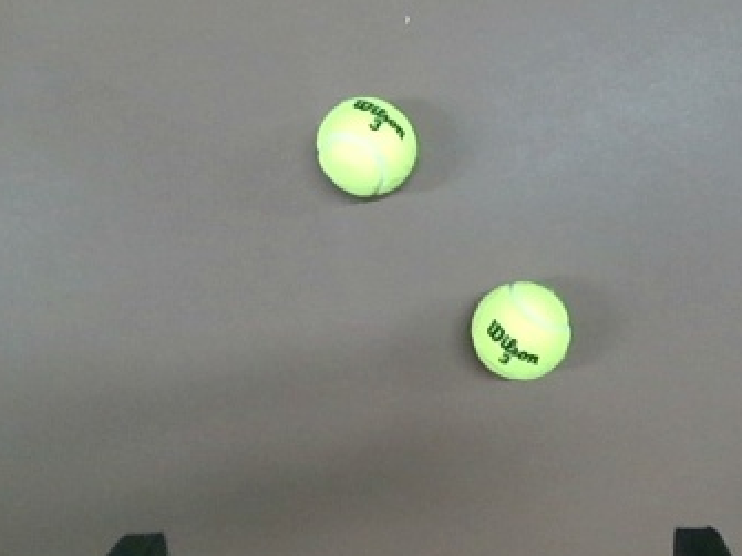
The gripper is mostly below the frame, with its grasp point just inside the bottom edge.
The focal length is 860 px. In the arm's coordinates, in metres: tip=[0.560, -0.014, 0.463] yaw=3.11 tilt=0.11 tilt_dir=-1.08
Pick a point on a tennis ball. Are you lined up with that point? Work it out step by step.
Tennis ball: pixel (368, 147)
Where the gripper would land: (493, 311)
Error right in the picture ~ -0.081 m
Error up in the picture ~ 0.111 m
Picture right, in the arm's axes = (cos(yaw), sin(yaw)) = (cos(3.11), sin(3.11)) = (-1.000, 0.032)
Picture up, in the arm's axes = (-sin(yaw), cos(yaw)) = (-0.032, -1.000)
Move = error right * picture right + error up * picture up = -0.081 * (-1.000, 0.032) + 0.111 * (-0.032, -1.000) = (0.077, -0.114) m
New position = tip + move = (0.560, -0.014) + (0.077, -0.114) = (0.637, -0.128) m
Length of the move = sqrt(0.077**2 + (-0.114)**2) = 0.138 m
Lined up (within 0.02 m)? 0.138 >= 0.02, so no
